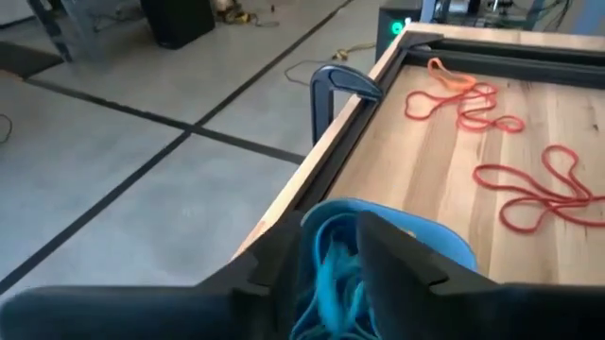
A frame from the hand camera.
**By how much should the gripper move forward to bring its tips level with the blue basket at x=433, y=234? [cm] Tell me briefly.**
6.6 cm more.

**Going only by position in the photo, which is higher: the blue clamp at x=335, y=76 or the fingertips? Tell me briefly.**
In the photo, the blue clamp at x=335, y=76 appears higher than the fingertips.

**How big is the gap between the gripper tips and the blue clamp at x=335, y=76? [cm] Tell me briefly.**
About 31.2 cm straight-line.

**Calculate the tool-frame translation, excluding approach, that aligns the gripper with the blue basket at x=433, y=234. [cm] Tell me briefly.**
Just 6.8 cm right and 4.4 cm down.

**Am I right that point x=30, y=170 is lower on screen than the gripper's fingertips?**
No.

